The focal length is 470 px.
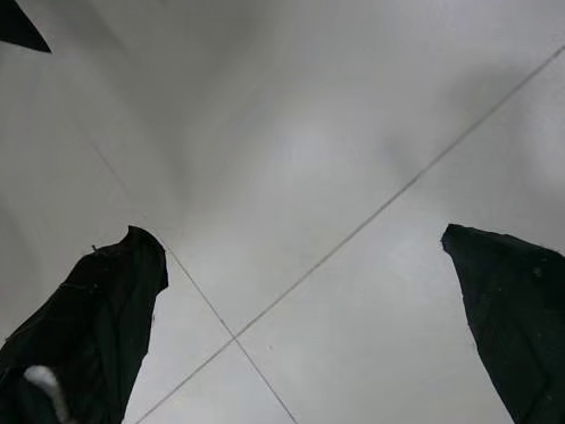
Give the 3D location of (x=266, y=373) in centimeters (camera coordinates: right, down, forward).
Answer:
(-2.3, 22.8, 66.8)

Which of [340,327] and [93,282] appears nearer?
[93,282]

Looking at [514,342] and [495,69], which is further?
[495,69]

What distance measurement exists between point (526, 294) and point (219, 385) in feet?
2.314

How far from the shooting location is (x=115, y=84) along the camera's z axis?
0.754 m

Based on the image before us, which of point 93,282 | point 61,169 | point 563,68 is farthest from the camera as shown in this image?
point 61,169

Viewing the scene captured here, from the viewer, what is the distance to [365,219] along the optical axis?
55.8 centimetres

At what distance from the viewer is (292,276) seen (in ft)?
2.040

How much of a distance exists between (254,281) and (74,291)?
0.586 metres

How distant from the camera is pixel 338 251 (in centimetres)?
58.2

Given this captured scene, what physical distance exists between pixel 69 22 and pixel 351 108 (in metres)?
0.532

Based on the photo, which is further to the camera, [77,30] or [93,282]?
[77,30]

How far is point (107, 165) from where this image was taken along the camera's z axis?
30.63 inches

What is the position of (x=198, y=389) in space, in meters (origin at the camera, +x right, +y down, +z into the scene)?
(-0.134, 0.281, 0.750)

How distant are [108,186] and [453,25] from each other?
58.3cm

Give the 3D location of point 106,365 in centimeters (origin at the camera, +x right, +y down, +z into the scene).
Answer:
(-2.8, 2.4, 7.4)

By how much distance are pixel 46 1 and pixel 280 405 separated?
0.757 m

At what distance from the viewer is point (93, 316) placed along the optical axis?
0.228 ft

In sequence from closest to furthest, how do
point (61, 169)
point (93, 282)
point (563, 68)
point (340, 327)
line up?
point (93, 282) → point (563, 68) → point (340, 327) → point (61, 169)

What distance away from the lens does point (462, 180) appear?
0.510 metres

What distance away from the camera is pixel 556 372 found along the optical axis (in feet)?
0.230

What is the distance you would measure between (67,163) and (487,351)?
0.849 metres

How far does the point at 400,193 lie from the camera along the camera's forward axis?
537mm
